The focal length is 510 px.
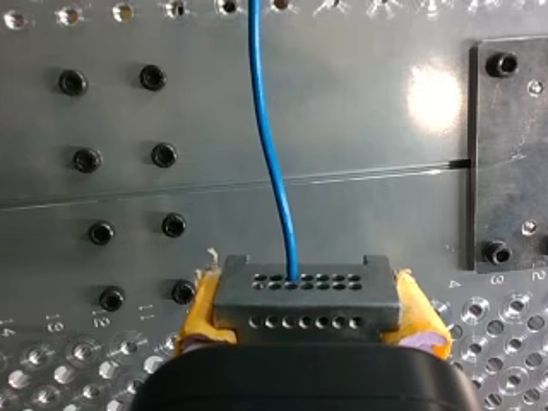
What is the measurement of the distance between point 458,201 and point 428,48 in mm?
66

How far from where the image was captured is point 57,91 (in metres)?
0.208

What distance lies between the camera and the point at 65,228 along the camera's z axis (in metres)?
0.221

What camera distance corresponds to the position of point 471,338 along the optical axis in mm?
241

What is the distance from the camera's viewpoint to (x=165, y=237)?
223 mm

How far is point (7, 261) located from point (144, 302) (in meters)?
0.058

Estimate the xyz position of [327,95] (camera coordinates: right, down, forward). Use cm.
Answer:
(2.2, -4.5, 21.2)

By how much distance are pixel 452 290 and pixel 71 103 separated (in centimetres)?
18.3

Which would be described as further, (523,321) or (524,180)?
(523,321)

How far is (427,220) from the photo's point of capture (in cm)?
22.7

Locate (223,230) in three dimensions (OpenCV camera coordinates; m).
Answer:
(-0.022, 0.011, 0.224)

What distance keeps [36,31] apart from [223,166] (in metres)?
0.086

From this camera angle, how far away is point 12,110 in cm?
20.9

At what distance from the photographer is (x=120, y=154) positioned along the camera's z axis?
0.214 m

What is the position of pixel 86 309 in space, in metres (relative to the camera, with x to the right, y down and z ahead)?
(-0.082, 0.045, 0.230)

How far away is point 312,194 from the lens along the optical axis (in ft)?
0.727

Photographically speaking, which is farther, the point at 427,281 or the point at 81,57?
the point at 427,281

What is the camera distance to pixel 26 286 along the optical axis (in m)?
0.226

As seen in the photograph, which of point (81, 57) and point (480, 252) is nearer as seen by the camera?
point (81, 57)

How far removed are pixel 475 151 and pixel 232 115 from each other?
104mm

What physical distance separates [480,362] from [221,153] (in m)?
0.159
